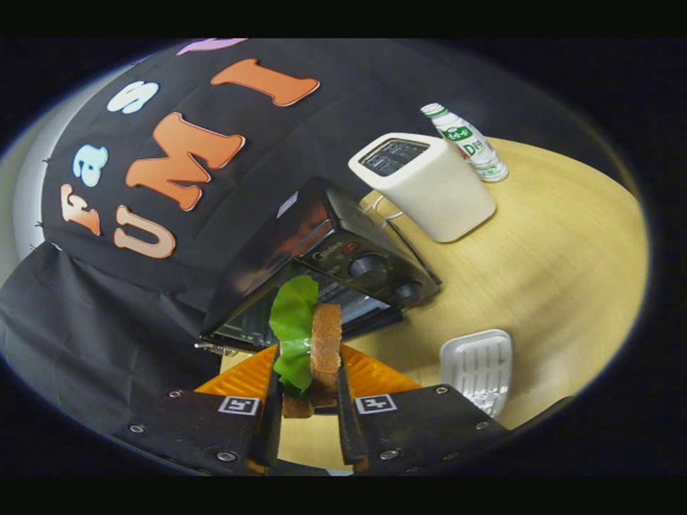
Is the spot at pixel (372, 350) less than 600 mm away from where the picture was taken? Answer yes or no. yes
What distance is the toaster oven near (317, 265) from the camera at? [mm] 207 mm
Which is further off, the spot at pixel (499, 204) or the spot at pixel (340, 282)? the spot at pixel (499, 204)
